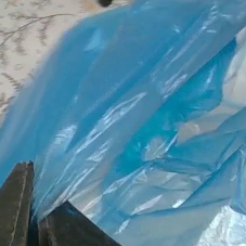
The camera is separated from pixel column 24, row 32 by 45 centimeters.
The camera is separated from pixel column 21, row 32 by 45 centimeters.
The camera is separated from pixel column 37, row 4 by 47 centimeters.
The camera is separated from pixel column 59, row 235 by 9 centimeters.
The camera is separated from pixel column 41, row 14 by 47 centimeters.
The camera is separated from pixel column 73, row 9 by 49 centimeters.
Along the camera's viewing axis, pixel column 17, row 191 is 11 centimeters out.
